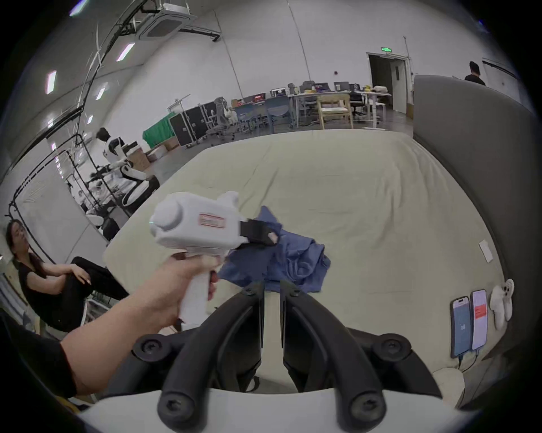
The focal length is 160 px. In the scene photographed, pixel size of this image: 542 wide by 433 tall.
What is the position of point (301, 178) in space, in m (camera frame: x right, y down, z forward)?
(0.131, -0.164, 0.660)

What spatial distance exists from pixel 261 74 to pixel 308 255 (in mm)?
6380

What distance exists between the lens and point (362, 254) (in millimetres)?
354

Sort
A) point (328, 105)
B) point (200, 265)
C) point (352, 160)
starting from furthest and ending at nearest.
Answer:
point (328, 105), point (352, 160), point (200, 265)

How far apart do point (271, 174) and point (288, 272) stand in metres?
0.503

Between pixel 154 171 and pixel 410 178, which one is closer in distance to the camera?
pixel 410 178

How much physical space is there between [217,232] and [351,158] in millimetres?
748

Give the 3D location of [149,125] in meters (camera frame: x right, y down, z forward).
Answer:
(-7.035, -5.265, 6.539)

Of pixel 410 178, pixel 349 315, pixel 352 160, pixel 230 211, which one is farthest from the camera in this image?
pixel 352 160

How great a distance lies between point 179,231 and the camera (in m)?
0.167

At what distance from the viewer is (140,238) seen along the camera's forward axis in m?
0.648

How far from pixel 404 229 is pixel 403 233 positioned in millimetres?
17

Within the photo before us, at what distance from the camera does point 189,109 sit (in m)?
4.145

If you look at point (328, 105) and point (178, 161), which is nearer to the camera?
point (328, 105)

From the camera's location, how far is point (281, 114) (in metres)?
2.628

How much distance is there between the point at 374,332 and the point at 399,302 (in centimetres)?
8.7

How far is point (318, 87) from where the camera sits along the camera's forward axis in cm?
250.0

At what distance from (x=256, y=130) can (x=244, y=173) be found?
371.9 cm

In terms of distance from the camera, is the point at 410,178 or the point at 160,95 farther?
the point at 160,95

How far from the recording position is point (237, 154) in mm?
1111

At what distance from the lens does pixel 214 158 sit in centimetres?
119.3

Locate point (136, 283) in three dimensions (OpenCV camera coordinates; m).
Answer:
(-0.515, 0.255, 0.439)

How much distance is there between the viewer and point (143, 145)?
6.710 m
